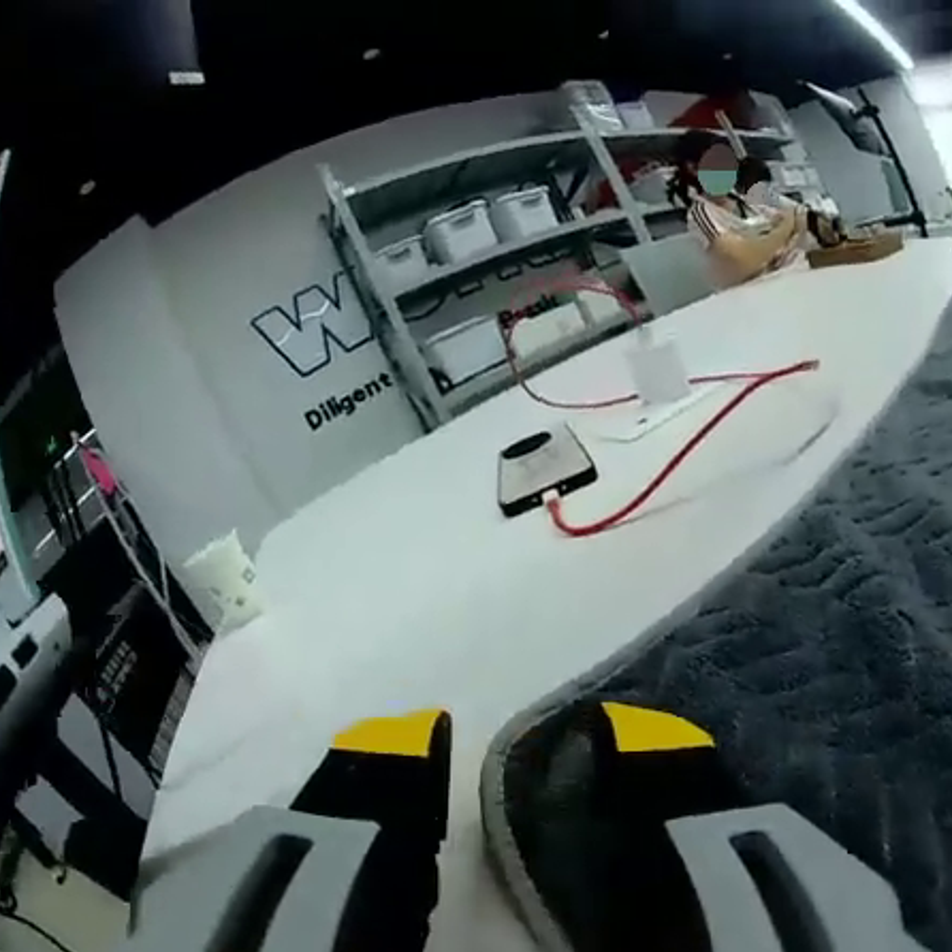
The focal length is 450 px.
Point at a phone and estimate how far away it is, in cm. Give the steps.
Pixel: (545, 466)
Edge pixels: (497, 487), (585, 449)
Apparent size = sqrt((585 - 497)^2 + (487 - 449)^2) = 96 px
True size ≈ 8.0 cm
Depth = focal length * true size / apparent size = 450 * 8.0 / 96 = 37.5 cm
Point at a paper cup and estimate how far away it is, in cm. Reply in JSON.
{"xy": [220, 583], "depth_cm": 38.0}
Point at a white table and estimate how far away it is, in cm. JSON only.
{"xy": [400, 588], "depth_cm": 31.5}
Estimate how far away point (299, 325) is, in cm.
213.9
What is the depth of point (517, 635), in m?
0.210
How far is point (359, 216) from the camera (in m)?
1.891
